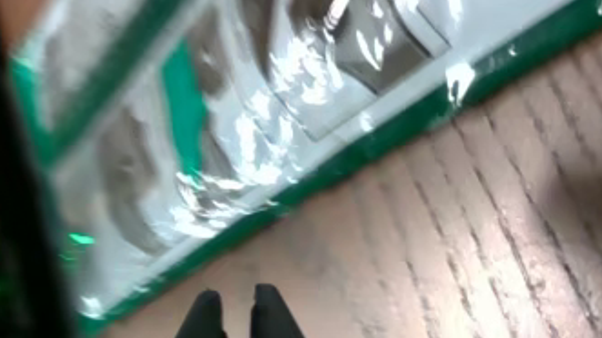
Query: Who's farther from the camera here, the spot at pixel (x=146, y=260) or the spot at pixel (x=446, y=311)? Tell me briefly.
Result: The spot at pixel (x=146, y=260) is farther.
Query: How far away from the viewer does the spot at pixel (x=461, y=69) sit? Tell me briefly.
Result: About 0.109 m from the camera.
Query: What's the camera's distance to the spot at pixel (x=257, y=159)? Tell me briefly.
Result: Maybe 0.153 m.
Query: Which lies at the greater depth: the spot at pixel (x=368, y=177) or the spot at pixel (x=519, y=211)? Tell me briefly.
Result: the spot at pixel (x=368, y=177)
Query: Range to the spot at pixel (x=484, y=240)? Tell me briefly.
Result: It's about 0.114 m away.
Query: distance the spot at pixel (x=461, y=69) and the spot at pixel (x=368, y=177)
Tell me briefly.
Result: The distance is about 0.033 m.
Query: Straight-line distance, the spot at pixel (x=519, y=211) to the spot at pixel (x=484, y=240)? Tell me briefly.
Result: approx 0.009 m
